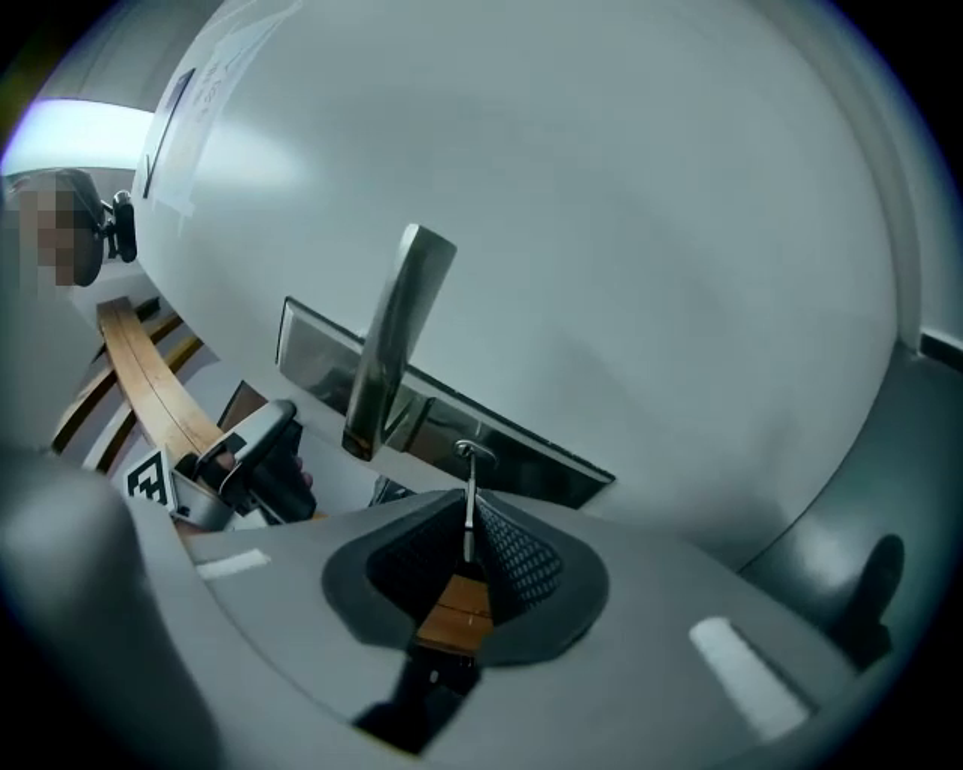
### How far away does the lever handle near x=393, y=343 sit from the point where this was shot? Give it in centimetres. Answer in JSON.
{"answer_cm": 9.6}

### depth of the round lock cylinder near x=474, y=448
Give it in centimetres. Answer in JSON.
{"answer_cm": 18.1}

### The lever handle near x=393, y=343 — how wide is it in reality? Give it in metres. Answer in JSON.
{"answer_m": 0.022}

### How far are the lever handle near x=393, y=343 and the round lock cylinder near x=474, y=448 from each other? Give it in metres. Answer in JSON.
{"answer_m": 0.116}

